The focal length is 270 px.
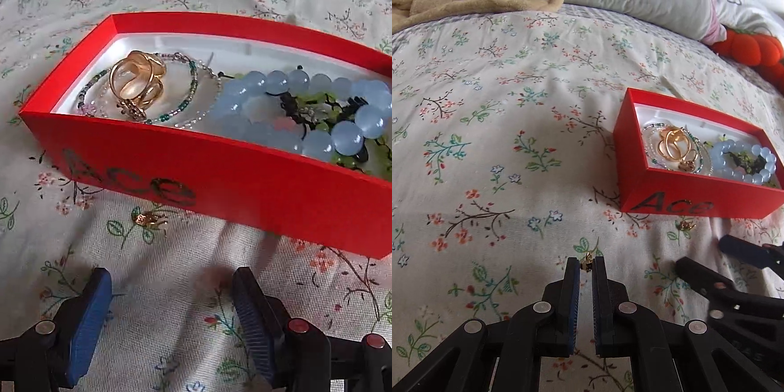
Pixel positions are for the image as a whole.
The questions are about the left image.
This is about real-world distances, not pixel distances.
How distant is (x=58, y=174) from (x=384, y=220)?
165mm

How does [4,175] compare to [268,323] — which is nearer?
[268,323]

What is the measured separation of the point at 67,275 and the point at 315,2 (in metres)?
0.390

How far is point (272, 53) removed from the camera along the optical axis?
0.427 ft

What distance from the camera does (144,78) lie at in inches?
5.00

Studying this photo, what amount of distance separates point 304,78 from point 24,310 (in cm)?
17.5

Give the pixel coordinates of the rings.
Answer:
(138, 80)

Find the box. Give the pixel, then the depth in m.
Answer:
[226,189], 0.105 m

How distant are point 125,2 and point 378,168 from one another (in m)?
0.376

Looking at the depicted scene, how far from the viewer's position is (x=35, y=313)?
10.4 cm

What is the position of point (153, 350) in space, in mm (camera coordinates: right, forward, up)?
(-17, 101, -65)

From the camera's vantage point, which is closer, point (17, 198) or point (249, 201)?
point (249, 201)

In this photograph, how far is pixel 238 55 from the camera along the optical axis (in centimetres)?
13.6

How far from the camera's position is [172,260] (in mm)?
121

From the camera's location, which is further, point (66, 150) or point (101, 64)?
point (101, 64)

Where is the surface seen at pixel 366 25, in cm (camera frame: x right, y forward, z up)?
(22.5, 25.2, 22.1)

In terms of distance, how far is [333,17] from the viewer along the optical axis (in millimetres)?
261

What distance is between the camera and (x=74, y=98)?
0.402 ft

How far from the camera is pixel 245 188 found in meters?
0.100

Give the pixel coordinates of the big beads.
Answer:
[370, 123]
